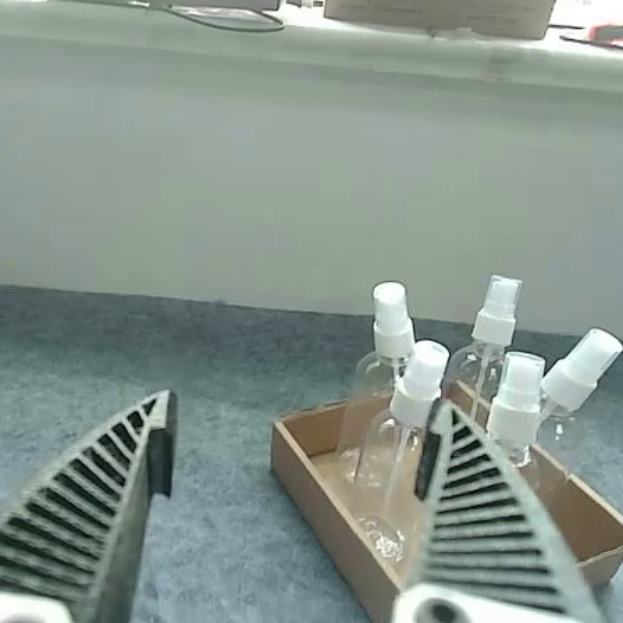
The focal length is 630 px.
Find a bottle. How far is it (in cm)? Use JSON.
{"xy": [474, 366], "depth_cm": 39.6}
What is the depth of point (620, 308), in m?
0.594
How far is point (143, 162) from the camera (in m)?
0.557
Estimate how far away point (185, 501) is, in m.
0.395
